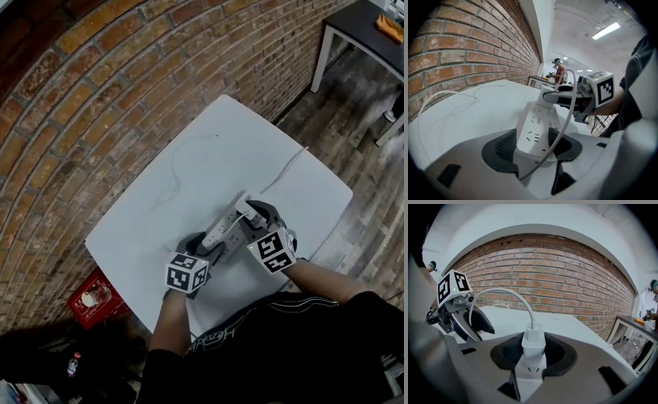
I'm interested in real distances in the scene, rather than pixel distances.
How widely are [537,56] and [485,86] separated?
1.69m

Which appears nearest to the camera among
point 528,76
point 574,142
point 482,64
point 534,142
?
point 574,142

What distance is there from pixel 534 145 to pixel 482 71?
0.43m

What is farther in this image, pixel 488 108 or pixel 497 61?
pixel 497 61

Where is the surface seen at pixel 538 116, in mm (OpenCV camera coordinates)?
(13, 36, 123)

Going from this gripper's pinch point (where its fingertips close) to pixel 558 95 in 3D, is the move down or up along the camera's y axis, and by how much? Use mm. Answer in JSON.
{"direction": "up", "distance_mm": 67}

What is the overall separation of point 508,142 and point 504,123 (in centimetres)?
8.8

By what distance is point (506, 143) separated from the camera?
0.06m

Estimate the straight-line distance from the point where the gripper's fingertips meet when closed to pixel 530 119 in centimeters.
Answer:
1.9

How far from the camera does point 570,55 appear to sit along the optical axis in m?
2.14

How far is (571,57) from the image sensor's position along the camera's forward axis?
218.3 centimetres

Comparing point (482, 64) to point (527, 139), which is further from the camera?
point (482, 64)

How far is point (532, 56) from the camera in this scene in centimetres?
107.1

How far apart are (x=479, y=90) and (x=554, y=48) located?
3.31m

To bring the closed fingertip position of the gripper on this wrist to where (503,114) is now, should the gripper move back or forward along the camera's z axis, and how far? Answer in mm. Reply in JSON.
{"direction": "forward", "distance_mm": 57}

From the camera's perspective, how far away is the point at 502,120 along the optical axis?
0.476 feet

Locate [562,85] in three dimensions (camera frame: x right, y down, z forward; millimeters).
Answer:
(104, -49, 191)

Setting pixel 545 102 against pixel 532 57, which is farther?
pixel 532 57

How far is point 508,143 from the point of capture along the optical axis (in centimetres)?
6.2

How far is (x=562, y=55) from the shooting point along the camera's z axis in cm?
231.5

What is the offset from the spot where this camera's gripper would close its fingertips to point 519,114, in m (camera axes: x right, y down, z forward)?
(-0.050, -0.009, 0.074)

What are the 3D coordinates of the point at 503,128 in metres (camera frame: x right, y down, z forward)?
(-0.070, 0.068, 0.127)

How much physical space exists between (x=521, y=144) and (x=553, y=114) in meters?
0.09

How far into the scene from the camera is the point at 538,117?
121mm

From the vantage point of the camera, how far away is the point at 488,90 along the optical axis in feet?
0.86

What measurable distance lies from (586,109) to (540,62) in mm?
2807

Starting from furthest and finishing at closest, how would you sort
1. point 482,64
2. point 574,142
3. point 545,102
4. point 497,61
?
point 497,61 → point 482,64 → point 545,102 → point 574,142
